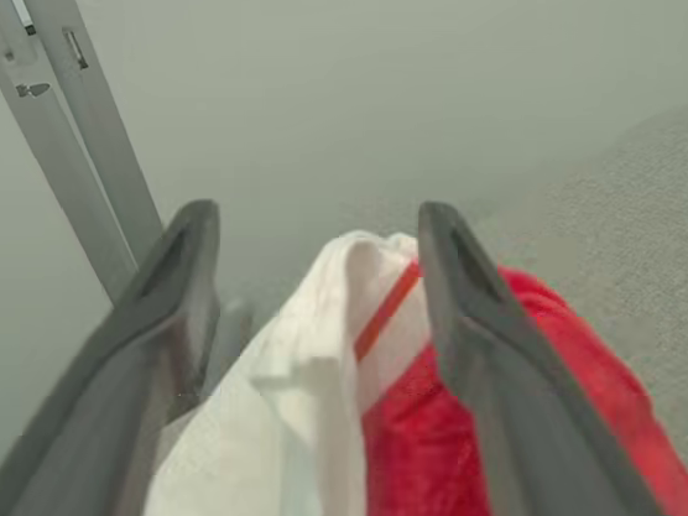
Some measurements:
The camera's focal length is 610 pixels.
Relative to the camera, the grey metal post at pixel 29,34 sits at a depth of 39.1 cm.
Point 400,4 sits 57.4 cm from the camera.
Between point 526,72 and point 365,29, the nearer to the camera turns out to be point 365,29.
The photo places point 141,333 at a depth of 8.1 cm.
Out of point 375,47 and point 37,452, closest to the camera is point 37,452.
